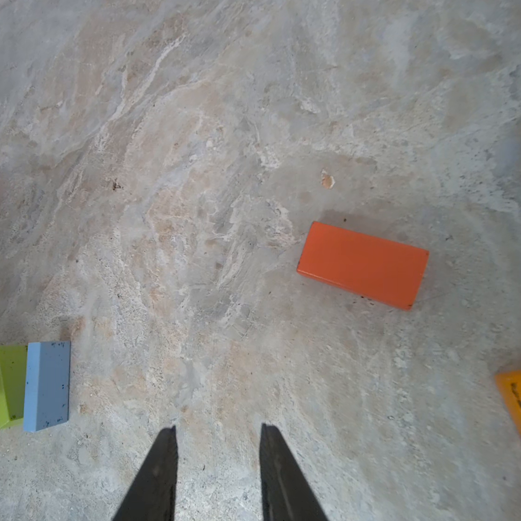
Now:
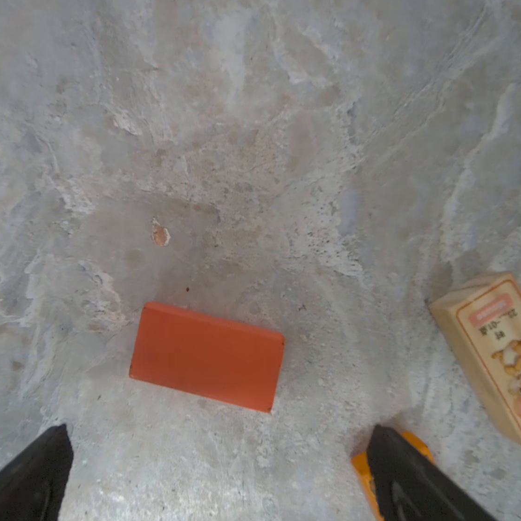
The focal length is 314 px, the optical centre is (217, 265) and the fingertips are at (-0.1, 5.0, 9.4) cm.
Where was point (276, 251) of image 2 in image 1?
[427, 191]
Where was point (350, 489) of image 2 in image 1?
[492, 405]
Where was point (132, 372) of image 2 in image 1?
[298, 267]
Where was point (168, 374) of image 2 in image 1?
[326, 272]
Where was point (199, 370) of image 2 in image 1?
[350, 270]
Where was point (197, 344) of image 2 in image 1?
[351, 251]
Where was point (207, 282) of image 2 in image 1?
[362, 215]
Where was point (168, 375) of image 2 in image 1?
[326, 272]
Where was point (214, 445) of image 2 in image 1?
[356, 341]
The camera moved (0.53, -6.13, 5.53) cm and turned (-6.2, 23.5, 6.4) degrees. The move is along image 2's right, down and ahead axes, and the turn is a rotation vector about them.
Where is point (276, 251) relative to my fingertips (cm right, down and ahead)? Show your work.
In image 1: (427, 191)
Lens distortion: small
With the camera's turn undone = (427, 191) rotated by (6.2, -23.5, -6.4) degrees = (268, 155)
Parallax in y = 155 - 251 = -96 px
Pixels from centre = 155 - 265 = -110 px
Depth = (focal length * move down - pixels from centre * move ahead) / parallax = (314 * (-6.13) - (-110) * 5.53) / (-96) = (-1924.82 - (-608.3)) / (-96) = -1316.52 / (-96) = 13.7 cm
Right of the camera = (x - centre x) * depth / focal length = (276 - 217) * 13.7 / 314 = 2.6 cm
Down from the camera = (y - centre y) * depth / focal length = (251 - 265) * 13.7 / 314 = -0.6 cm
Offset = (right, down, depth) - fingertips = (2.6, -0.6, 13.7) - (-0.1, 5.0, 9.4) = (2.7, -5.6, 4.3) cm
If I closed now, would that point be between the fingertips? no
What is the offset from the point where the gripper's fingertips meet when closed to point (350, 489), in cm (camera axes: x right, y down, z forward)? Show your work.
In image 1: (492, 405)
Lens distortion: small
With the camera's turn undone = (492, 405) rotated by (6.2, -23.5, -6.4) degrees = (321, 324)
Parallax in y = 324 - 489 = -165 px
Pixels from centre = 324 - 265 = 59 px
Depth = (focal length * move down - pixels from centre * move ahead) / parallax = (314 * (-6.13) - 59 * 5.53) / (-165) = (-1924.82 - 326.27) / (-165) = -2251.09 / (-165) = 13.6 cm
Right of the camera: about 5.8 cm
Down from the camera: about 9.0 cm
Offset = (right, down, depth) - fingertips = (5.8, 9.0, 13.6) - (-0.1, 5.0, 9.4) = (5.9, 4.0, 4.2) cm
If I closed now, would that point be between the fingertips? no
